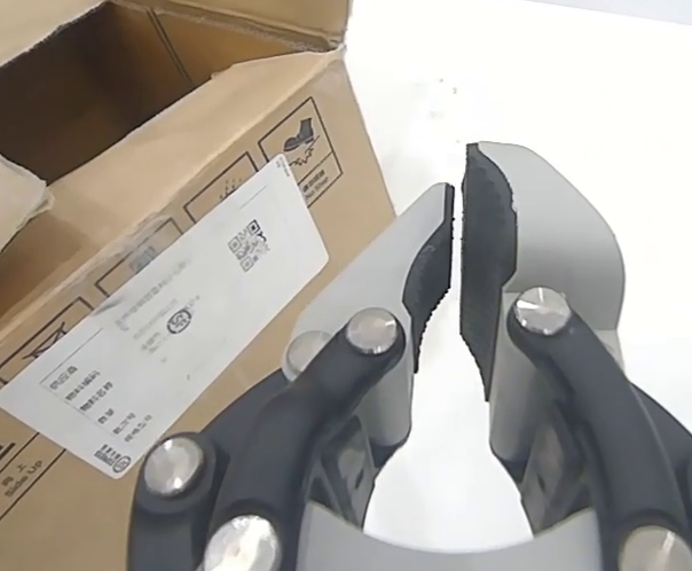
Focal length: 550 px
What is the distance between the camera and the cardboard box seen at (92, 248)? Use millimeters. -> 211
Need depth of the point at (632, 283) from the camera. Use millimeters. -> 305
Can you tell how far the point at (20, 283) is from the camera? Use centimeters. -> 21.3
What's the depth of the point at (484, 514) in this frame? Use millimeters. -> 270
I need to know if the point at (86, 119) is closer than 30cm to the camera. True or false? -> False
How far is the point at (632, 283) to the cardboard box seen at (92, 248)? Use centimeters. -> 27.0
